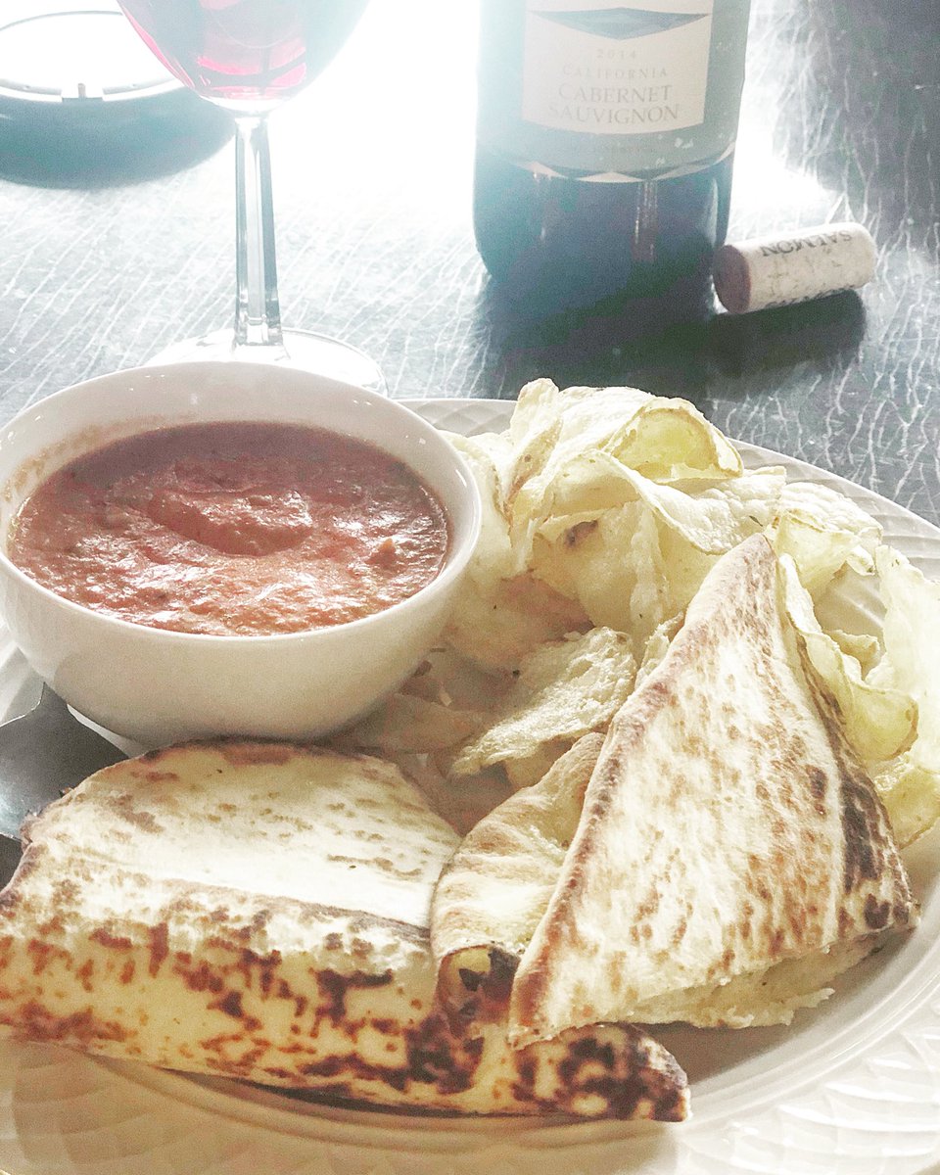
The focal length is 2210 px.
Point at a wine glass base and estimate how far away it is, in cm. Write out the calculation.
Pixel: (284, 356)
Opposite edges: (153, 356), (381, 370)
Size in pixels = sqrt((381 - 153)^2 + (370 - 356)^2) = 228 px
Real size ≈ 6.5 cm
Depth = focal length * real size / size in pixels = 2210 * 6.5 / 228 = 63.0 cm
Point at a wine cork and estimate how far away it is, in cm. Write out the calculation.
Pixel: (793, 266)
Opposite edges: (715, 283), (874, 249)
Size in pixels = sqrt((874 - 715)^2 + (283 - 249)^2) = 163 px
Real size ≈ 4.9 cm
Depth = focal length * real size / size in pixels = 2210 * 4.9 / 163 = 66.4 cm
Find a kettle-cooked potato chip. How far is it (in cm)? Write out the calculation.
Pixel: (557, 699)
Opposite edges: (453, 772), (628, 645)
Size in pixels = sqrt((628 - 453)^2 + (772 - 645)^2) = 216 px
Real size ≈ 4.4 cm
Depth = focal length * real size / size in pixels = 2210 * 4.4 / 216 = 45.0 cm
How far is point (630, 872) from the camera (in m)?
0.392
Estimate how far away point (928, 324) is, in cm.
67.8
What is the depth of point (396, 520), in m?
0.484
